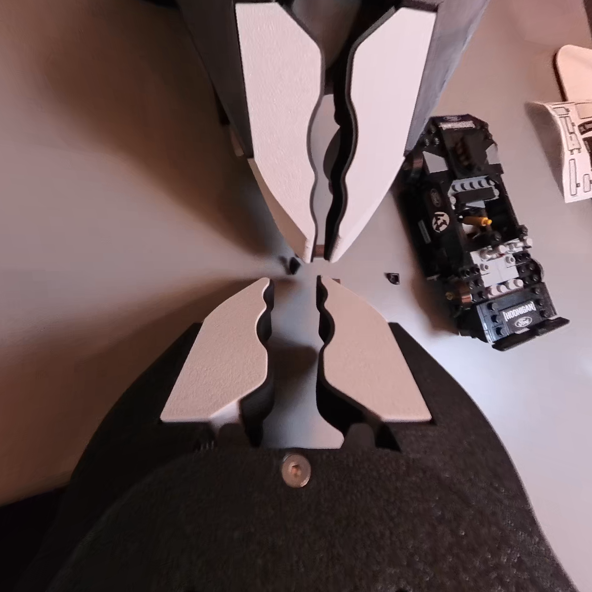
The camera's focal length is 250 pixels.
Which is further into the scene, pixel column 402, row 82 or pixel column 484, row 198?
pixel column 484, row 198
Which is further into the scene, pixel column 500, row 366 or pixel column 193, row 83?
pixel column 500, row 366
Which is further into the scene, pixel column 550, row 34 or pixel column 23, row 56?
pixel column 550, row 34
Could you estimate how far pixel column 407, row 232 is from the camera, in cm?
18.2
